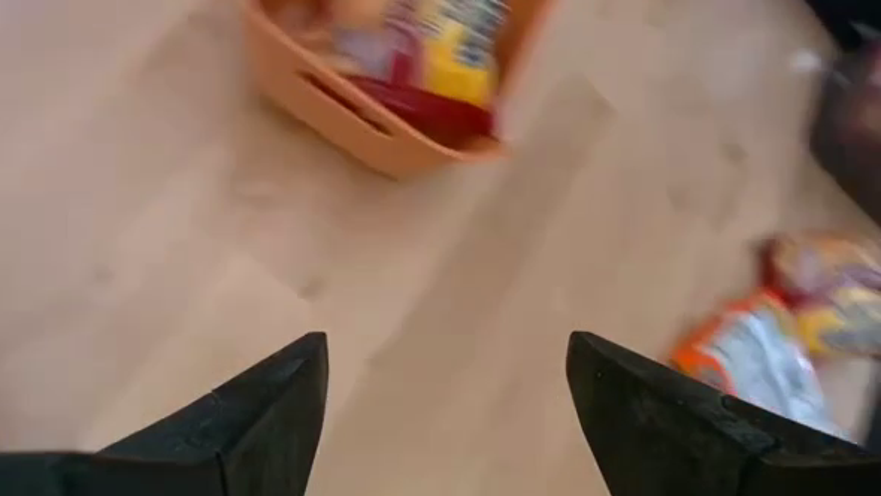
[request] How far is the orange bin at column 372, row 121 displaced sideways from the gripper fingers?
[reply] From here, 2.6 cm to the left.
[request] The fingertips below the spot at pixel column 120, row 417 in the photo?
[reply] No.
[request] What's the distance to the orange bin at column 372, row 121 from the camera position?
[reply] That's 22.0 cm.
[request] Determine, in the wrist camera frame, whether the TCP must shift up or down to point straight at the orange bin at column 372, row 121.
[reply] Up, in its own frame.
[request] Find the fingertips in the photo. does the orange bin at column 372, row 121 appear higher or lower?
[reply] In the photo, the orange bin at column 372, row 121 appears higher than the fingertips.
